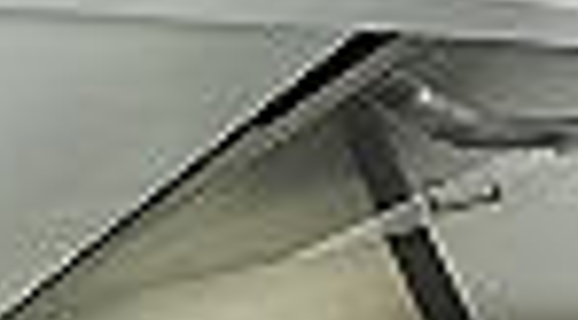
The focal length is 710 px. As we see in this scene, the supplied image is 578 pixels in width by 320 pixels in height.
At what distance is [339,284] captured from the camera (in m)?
1.612

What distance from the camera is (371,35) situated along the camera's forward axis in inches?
17.91

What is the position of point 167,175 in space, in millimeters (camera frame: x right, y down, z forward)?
(-96, 12, 557)

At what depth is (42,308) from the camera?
868mm

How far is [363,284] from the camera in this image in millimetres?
1668

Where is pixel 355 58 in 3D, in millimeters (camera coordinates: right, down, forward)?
(40, -63, 463)

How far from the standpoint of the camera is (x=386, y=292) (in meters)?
1.714

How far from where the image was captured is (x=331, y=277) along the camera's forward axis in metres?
1.603

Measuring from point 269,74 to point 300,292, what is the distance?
3.694 ft

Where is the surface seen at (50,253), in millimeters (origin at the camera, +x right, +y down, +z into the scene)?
(-230, 91, 658)

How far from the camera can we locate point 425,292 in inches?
68.37

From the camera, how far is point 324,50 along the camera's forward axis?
0.445 m

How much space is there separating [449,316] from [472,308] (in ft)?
0.205

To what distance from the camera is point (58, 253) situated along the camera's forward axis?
66.9 centimetres
